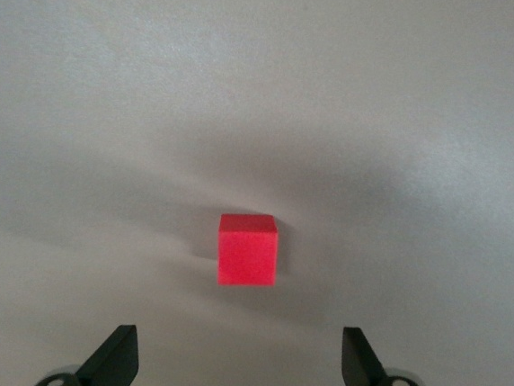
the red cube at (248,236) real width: 32 mm.
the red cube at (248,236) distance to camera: 191 mm.
